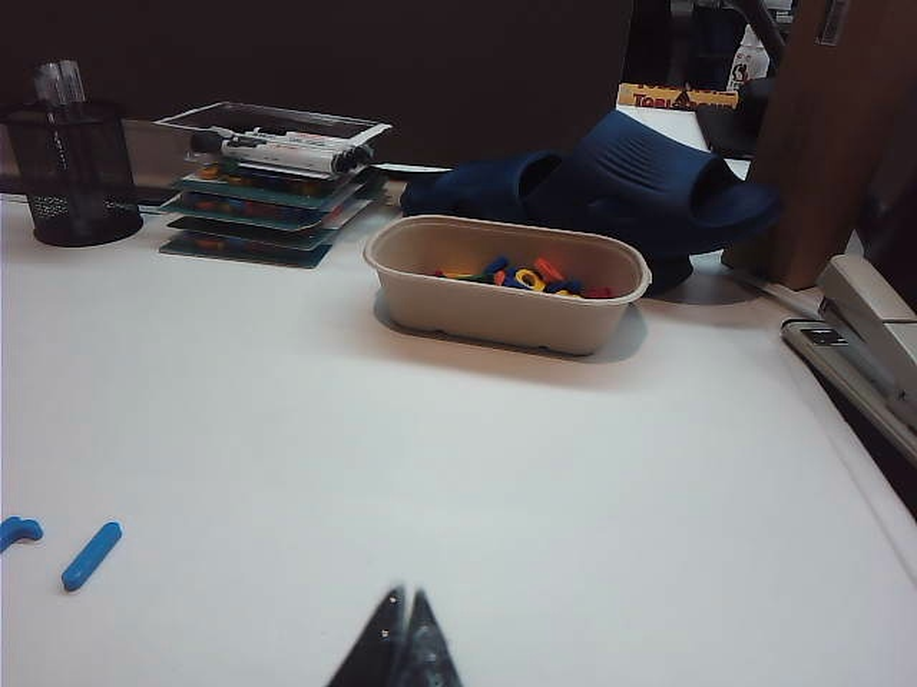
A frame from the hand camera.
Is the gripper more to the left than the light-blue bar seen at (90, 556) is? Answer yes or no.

no

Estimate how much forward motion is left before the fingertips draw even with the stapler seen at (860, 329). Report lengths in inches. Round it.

11in

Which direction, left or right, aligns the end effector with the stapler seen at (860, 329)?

right

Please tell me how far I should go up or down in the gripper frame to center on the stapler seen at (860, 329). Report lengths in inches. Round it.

down: 5in

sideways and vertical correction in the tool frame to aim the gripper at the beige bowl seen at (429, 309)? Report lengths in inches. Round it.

left: 1in; down: 5in

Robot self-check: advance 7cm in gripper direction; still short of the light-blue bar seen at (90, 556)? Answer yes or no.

yes

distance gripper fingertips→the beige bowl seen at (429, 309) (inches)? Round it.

13in

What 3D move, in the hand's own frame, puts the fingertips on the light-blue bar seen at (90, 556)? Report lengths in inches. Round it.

left: 6in; down: 5in; forward: 5in

